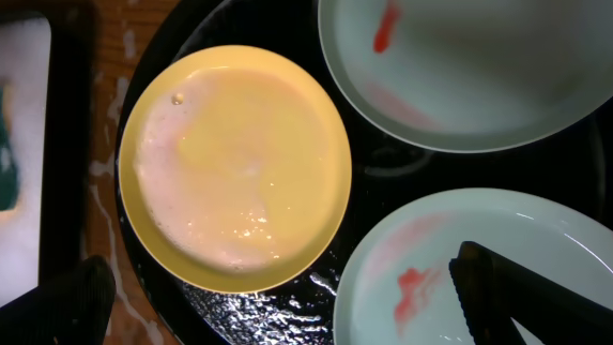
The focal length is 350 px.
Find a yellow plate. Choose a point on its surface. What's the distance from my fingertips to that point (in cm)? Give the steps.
Where the fingertips would meet: at (273, 278), depth ~ 9.5 cm
Yellow plate: at (242, 57), depth ~ 26.3 cm
Forward = object depth - fingertip depth = 26.3 - 9.5 = 16.8 cm
Right of the fingertips ~ -2.4 cm
Down from the fingertips ~ -10.5 cm
Straight-line distance = sqrt(forward**2 + right**2 + down**2) = sqrt(16.8**2 + (-2.4)**2 + (-10.5)**2) = 20.0 cm
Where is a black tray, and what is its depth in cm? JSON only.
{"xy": [249, 6], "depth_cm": 27.4}
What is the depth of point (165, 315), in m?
0.276
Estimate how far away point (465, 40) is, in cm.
22.2
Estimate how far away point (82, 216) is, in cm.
31.9
